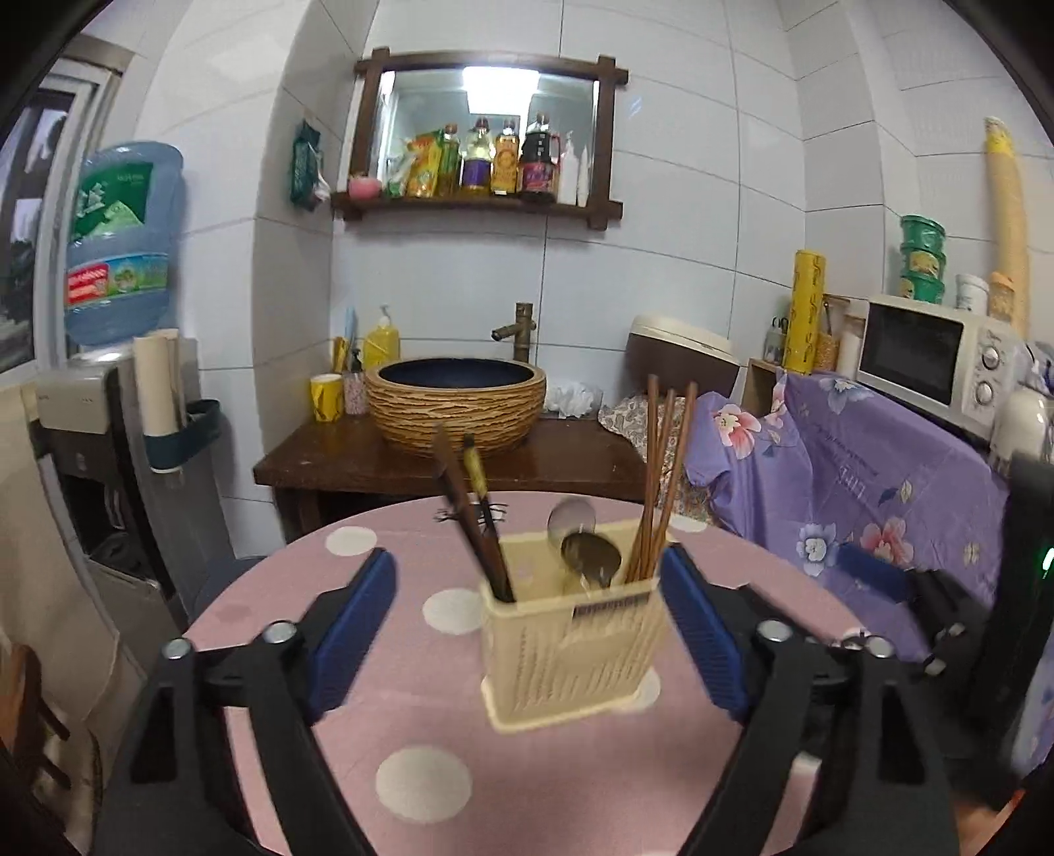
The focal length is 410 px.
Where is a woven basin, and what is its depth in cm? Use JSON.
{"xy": [455, 405], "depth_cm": 68.6}
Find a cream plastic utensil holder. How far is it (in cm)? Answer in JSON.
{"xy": [572, 642], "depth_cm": 23.2}
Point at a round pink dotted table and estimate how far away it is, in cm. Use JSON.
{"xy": [422, 712], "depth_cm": 27.5}
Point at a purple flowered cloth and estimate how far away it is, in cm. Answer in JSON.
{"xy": [857, 475], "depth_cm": 67.9}
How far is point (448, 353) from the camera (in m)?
1.079
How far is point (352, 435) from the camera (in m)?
0.849
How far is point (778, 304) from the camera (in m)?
1.095
